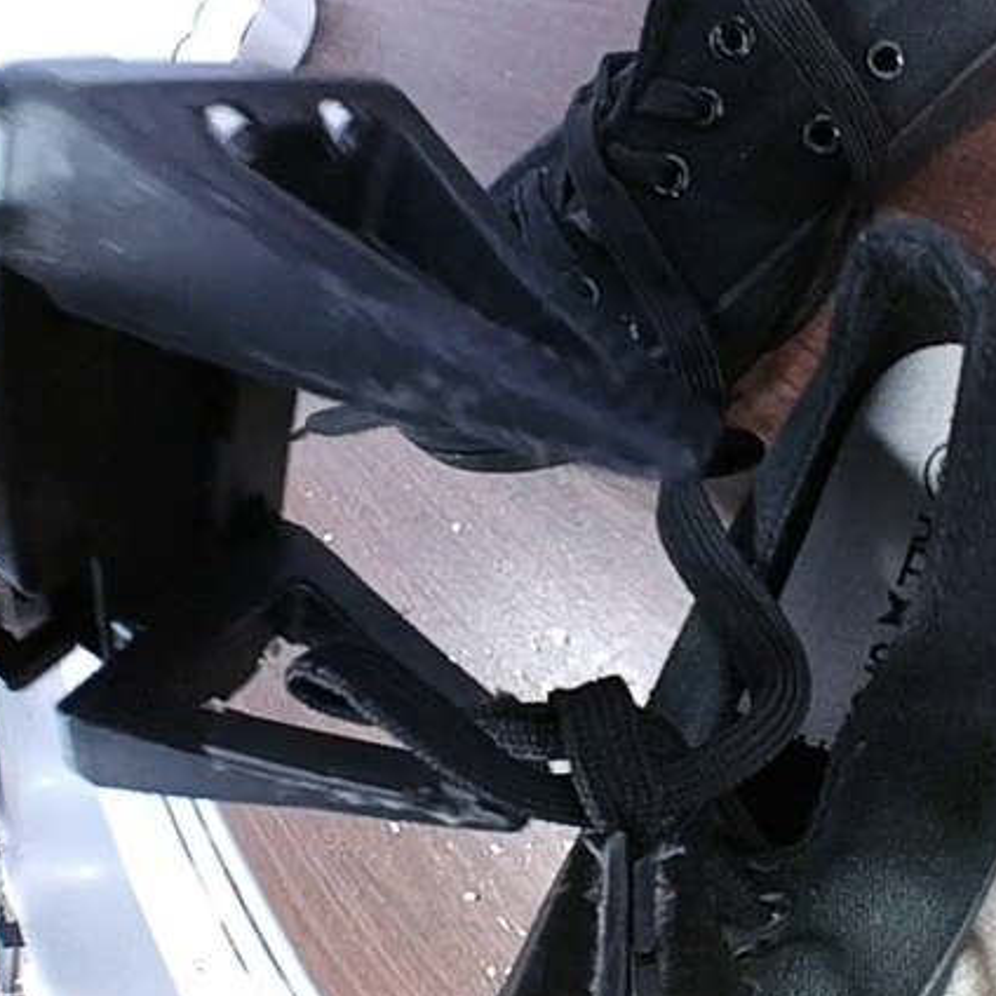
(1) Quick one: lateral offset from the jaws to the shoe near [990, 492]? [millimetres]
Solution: Right 50 millimetres
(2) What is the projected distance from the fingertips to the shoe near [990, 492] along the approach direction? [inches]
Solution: 1.1 inches
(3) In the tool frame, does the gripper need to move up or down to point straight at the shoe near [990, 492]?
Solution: Up
